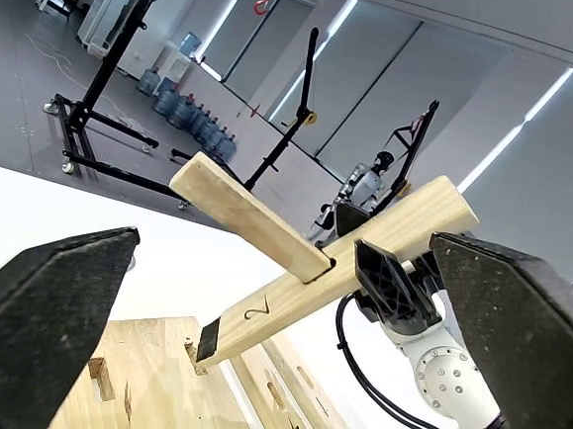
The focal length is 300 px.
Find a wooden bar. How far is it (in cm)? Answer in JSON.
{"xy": [200, 181], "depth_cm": 17.2}
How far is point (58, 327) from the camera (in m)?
0.060
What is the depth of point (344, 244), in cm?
23.0
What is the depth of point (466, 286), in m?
0.077
